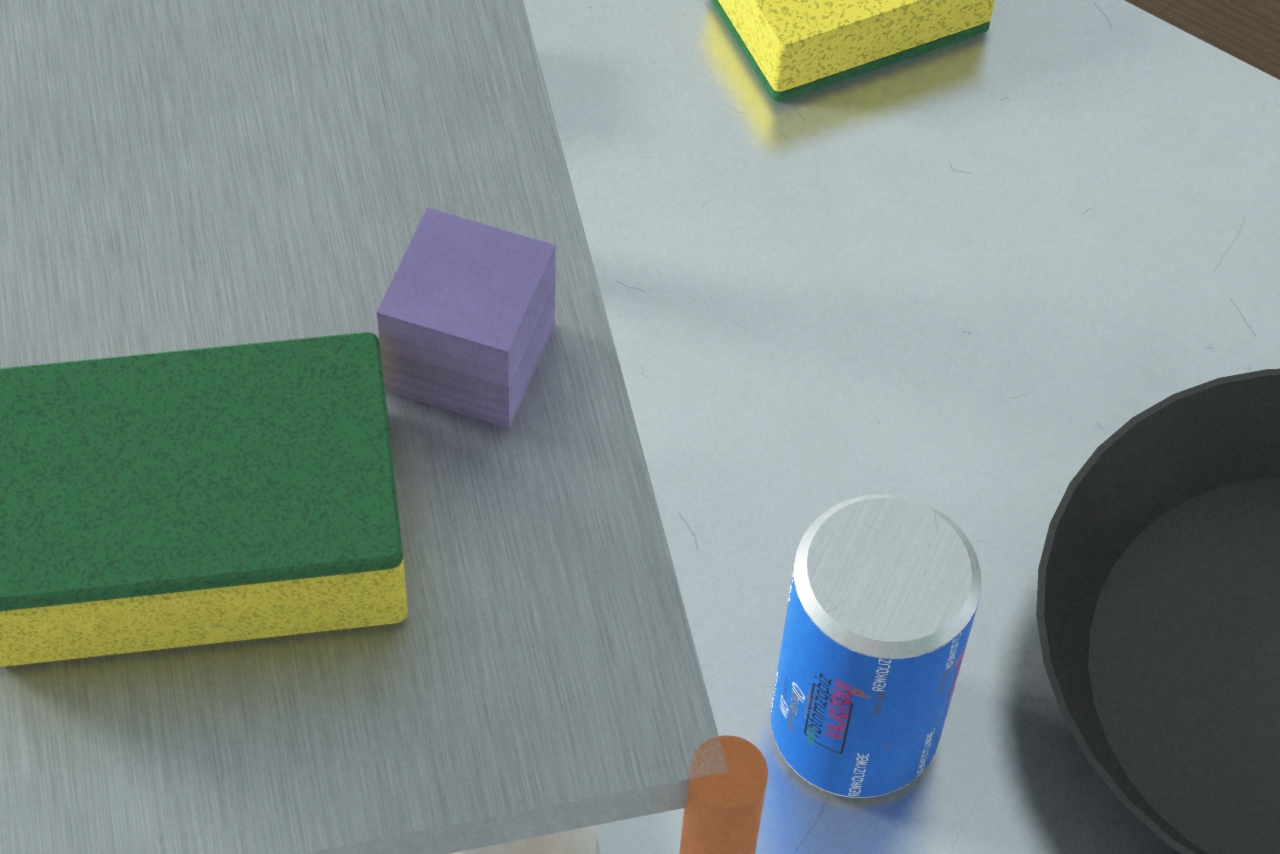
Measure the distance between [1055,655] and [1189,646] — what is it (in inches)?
2.92

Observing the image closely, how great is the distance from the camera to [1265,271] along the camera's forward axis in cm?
116.7

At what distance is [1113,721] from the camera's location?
1.042 m

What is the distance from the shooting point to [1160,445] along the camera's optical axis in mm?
1079

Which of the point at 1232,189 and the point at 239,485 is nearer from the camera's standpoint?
the point at 239,485

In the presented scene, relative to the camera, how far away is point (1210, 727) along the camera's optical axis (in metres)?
1.042

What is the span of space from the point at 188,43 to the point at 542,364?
0.153 m

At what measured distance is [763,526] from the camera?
1089 millimetres

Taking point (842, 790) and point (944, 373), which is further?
point (944, 373)

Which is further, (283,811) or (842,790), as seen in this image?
(842,790)

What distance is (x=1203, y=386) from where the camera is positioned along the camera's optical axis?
107.9cm

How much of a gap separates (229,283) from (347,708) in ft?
0.445

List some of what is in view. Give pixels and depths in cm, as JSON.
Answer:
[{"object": "can", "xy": [872, 643], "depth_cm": 92.5}]

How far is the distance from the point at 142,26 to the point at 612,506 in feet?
0.699

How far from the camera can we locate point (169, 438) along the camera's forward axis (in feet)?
2.197

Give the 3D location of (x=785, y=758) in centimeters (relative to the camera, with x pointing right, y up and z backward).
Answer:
(5.6, -12.7, -102.7)

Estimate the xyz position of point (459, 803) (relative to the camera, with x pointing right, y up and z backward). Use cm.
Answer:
(-4.4, -9.2, -65.6)

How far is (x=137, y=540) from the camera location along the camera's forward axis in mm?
654
